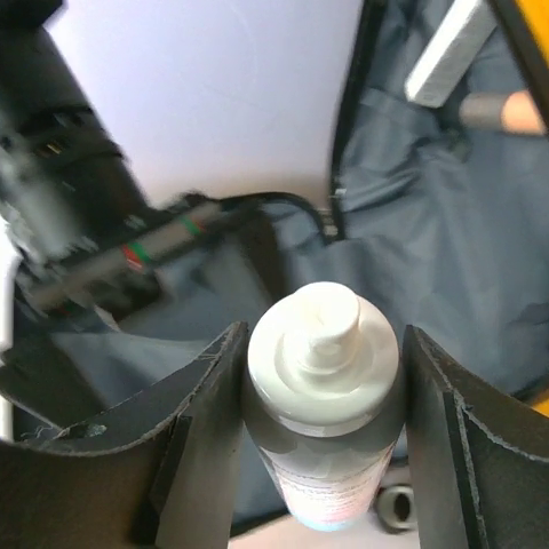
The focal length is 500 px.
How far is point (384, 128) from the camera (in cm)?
59.2
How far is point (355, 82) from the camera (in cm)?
56.2
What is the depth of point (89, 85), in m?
0.555
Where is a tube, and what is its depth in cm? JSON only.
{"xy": [327, 459], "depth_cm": 11.4}
